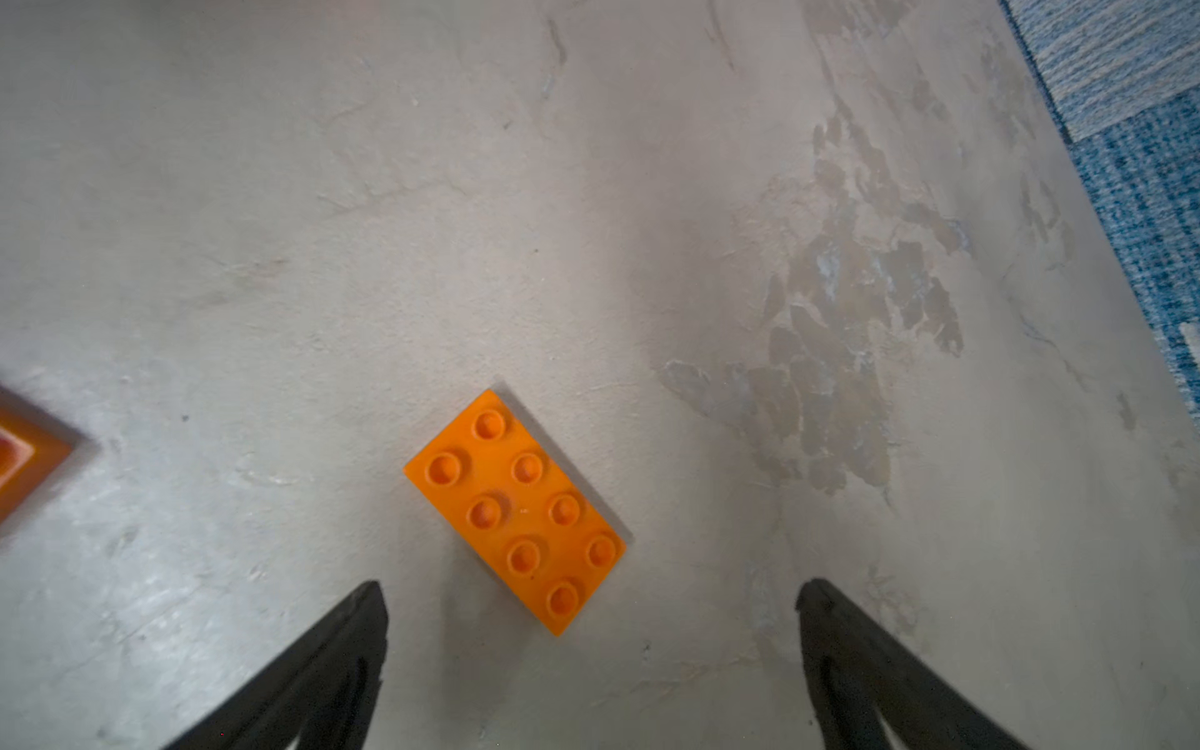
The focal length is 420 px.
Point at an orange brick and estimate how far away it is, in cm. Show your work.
Pixel: (485, 472)
Edge pixels: (445, 428), (595, 590)
Apparent size = √((595 − 445)² + (590 − 428)²) = 221 px
Real size ≈ 6.3 cm
Distance from the camera = focal length × real size ÷ apparent size = 420 × 6.3 ÷ 221 = 12.0 cm
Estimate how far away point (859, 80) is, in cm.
21.9
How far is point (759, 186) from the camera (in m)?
0.186
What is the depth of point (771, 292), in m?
0.181
